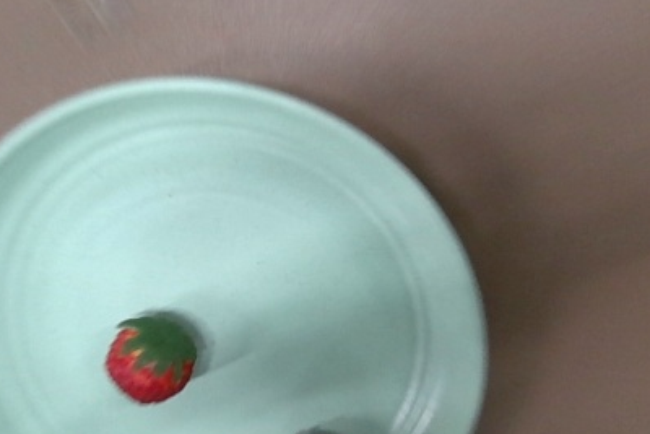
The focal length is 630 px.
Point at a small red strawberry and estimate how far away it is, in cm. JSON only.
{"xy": [151, 356], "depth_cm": 22.1}
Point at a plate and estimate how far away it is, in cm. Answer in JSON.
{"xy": [220, 202], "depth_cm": 22.4}
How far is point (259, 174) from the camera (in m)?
0.22
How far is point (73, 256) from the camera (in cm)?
23.3
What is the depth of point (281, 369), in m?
0.25
